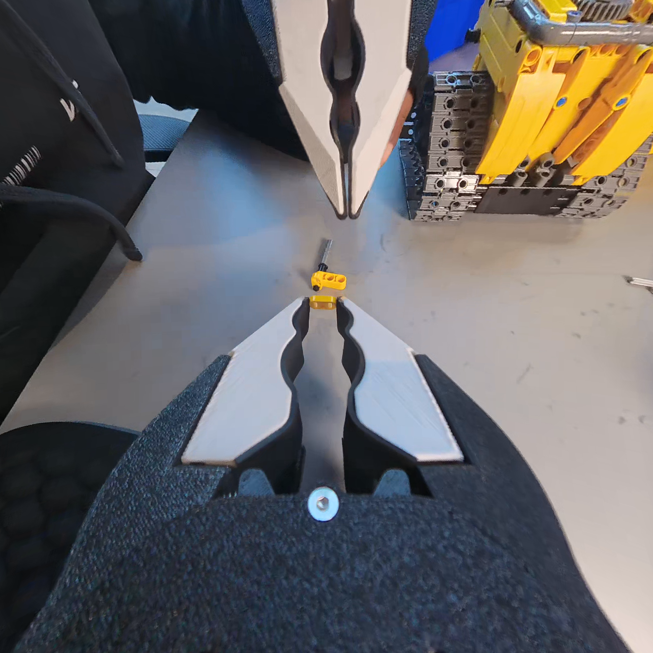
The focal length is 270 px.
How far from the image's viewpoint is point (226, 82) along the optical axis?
26.6cm

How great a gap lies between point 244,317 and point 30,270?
129mm

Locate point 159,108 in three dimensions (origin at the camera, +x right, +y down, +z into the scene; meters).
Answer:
(-0.246, -0.320, 0.403)

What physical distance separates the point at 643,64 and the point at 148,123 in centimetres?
51.3

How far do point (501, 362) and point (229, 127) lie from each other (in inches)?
13.45

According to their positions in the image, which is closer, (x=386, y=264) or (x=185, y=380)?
(x=185, y=380)

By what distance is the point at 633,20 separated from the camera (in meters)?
0.149

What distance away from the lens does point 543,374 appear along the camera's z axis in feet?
0.569

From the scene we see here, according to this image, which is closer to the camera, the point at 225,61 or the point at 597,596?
the point at 597,596

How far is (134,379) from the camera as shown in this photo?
0.172m

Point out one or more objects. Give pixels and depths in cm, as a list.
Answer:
- grey table (459, 317): 19.2 cm
- thin dark axle (325, 253): 21.3 cm
- small yellow brick connector (323, 303): 14.9 cm

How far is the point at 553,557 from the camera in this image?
1.89 inches

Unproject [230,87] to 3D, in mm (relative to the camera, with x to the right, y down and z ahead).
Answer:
(-94, -234, 268)

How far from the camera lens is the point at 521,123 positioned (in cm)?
15.8

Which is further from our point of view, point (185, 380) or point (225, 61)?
point (225, 61)

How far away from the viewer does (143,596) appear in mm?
41

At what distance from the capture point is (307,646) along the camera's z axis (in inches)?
1.45

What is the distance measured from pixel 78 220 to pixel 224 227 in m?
0.095
